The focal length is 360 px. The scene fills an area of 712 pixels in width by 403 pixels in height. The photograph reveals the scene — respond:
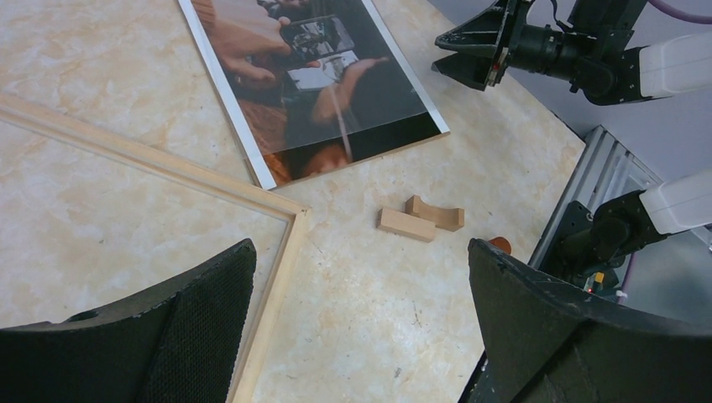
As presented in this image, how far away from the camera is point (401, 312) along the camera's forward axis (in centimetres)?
42.8

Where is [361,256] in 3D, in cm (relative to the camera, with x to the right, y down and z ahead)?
(-0.1, 6.6, 43.8)

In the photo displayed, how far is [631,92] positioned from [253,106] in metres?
0.444

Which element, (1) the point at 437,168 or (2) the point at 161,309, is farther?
(1) the point at 437,168

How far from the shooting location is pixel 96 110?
1.301ft

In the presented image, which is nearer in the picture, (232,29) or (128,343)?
(128,343)

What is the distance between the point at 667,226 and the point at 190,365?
0.490 metres

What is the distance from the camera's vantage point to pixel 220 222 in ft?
1.302

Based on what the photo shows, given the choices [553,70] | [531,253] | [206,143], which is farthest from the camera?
[531,253]

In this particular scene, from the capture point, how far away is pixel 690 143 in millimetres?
629

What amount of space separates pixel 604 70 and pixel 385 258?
0.336 m

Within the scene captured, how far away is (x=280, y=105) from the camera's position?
18.64 inches

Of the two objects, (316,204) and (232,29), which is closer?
(316,204)

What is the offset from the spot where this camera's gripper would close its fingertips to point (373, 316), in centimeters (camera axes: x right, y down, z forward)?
(1.3, 11.3, 26.6)

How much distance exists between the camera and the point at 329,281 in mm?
414

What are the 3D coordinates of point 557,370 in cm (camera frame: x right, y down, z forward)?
(4.4, 3.8, 8.1)

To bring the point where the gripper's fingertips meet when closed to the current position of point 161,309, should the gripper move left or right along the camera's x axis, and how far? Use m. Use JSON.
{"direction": "left", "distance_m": 0.044}

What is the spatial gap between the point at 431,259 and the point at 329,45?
0.347 metres

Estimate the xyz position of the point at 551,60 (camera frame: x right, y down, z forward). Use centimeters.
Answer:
(24.5, -18.2, 46.5)

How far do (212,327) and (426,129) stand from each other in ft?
1.577

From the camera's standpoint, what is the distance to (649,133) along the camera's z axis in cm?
65.8

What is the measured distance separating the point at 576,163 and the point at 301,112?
491mm

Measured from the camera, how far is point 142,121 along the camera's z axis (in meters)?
0.410

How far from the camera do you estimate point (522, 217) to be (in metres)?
0.549

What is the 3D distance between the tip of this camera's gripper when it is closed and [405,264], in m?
0.314

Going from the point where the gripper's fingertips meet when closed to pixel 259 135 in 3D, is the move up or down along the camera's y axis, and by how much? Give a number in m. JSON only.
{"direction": "up", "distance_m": 0.100}

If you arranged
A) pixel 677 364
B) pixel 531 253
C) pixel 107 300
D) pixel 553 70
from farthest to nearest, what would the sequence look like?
pixel 531 253 → pixel 553 70 → pixel 107 300 → pixel 677 364
